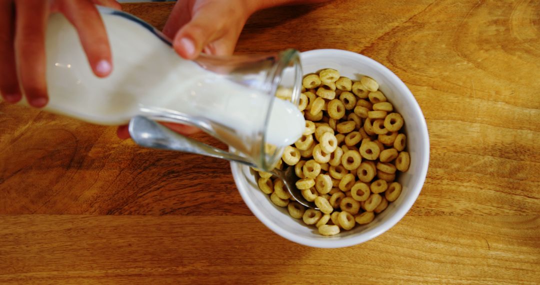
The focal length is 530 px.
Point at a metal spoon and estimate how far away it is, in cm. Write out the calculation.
Pixel: (187, 144)
Opposite edges: (129, 125), (317, 208)
Size in the image = sqrt((317 - 129)**2 + (208 - 125)**2) = 206 px
Actual size ~ 13.0 cm
Distance = focal length * actual size / size in the image = 530 * 13.0 / 206 = 33.4 cm
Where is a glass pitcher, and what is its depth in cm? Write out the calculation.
Pixel: (178, 87)
Opposite edges: (48, 59), (301, 115)
Size in the image = sqrt((301 - 48)**2 + (115 - 59)**2) = 259 px
Actual size ~ 16.0 cm
Distance = focal length * actual size / size in the image = 530 * 16.0 / 259 = 32.7 cm
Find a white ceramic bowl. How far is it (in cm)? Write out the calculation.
Pixel: (405, 178)
Opposite edges: (295, 242), (400, 81)
Size in the image = sqrt((400 - 295)**2 + (242 - 81)**2) = 192 px
Actual size ~ 14.4 cm
Distance = focal length * actual size / size in the image = 530 * 14.4 / 192 = 39.8 cm
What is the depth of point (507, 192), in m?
0.45
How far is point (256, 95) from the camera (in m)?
0.33
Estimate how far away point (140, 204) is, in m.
0.46
